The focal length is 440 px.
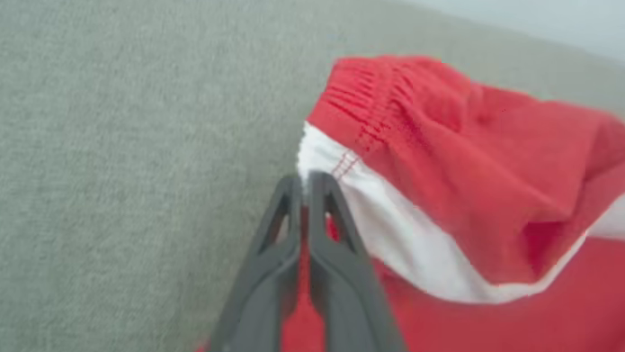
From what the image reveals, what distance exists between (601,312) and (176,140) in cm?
20.4

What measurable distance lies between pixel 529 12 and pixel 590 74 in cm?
19.4

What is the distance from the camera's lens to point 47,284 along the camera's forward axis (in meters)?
0.149

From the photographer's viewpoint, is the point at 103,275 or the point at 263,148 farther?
the point at 263,148

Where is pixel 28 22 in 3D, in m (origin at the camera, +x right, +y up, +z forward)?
(-0.144, 0.078, 0.212)

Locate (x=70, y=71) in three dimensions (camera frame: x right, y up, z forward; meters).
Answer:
(-0.115, 0.050, 0.202)

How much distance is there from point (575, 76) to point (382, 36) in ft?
0.653

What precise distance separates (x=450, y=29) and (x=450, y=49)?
40mm

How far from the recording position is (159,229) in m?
0.173

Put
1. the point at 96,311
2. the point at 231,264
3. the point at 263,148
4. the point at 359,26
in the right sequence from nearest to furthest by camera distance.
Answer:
the point at 96,311 → the point at 231,264 → the point at 263,148 → the point at 359,26

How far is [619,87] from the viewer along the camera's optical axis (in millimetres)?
407

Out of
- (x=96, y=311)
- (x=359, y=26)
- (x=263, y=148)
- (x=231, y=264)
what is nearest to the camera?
(x=96, y=311)

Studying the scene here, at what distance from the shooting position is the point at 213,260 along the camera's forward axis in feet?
0.567

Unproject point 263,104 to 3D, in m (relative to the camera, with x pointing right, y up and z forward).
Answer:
(-0.026, 0.037, 0.228)

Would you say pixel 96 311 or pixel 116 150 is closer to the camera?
pixel 96 311

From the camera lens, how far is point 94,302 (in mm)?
151

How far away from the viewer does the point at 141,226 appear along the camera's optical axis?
0.559ft

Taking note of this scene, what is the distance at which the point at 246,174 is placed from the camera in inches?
7.87

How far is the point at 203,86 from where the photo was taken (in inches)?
8.74

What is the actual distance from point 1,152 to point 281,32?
0.553 feet

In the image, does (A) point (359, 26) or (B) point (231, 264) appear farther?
(A) point (359, 26)

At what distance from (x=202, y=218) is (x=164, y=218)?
0.016 meters

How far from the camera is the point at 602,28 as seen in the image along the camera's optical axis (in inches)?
23.07
